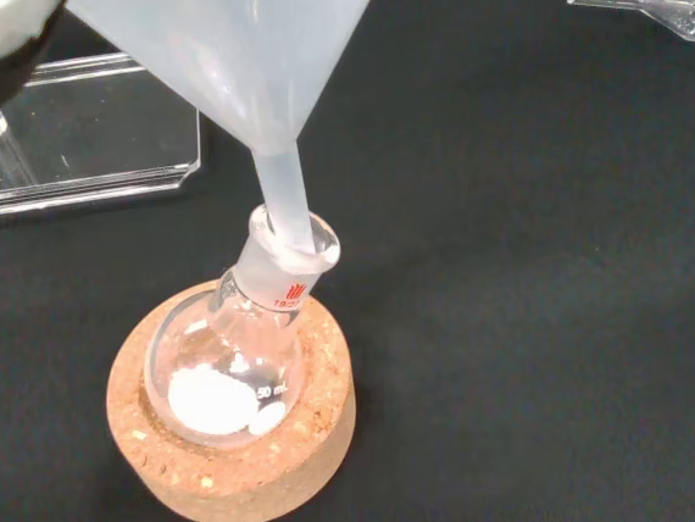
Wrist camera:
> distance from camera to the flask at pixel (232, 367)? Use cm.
22.0 centimeters
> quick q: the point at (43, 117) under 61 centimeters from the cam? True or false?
true
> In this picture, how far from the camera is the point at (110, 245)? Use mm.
315 millimeters
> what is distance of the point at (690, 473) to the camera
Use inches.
9.5 inches
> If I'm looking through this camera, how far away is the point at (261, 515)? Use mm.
233 millimeters
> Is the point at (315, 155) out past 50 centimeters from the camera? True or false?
false
